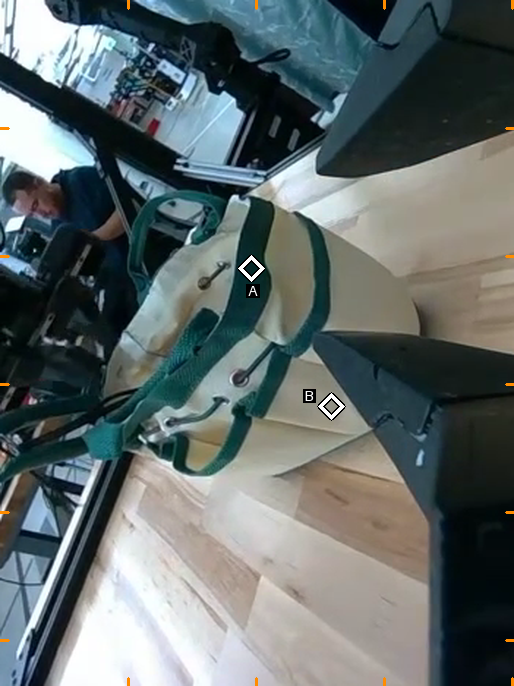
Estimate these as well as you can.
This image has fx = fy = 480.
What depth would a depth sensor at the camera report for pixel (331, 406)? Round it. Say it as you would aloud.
Twenty-seven centimetres.
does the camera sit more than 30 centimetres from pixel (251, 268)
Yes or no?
No.
